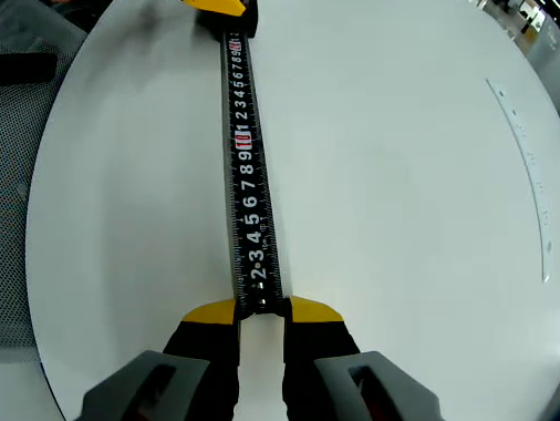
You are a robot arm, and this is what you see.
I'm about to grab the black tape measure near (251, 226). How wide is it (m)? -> Around 0.023 m, I'd say.
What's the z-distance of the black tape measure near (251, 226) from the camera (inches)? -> Maybe 4.7 in.
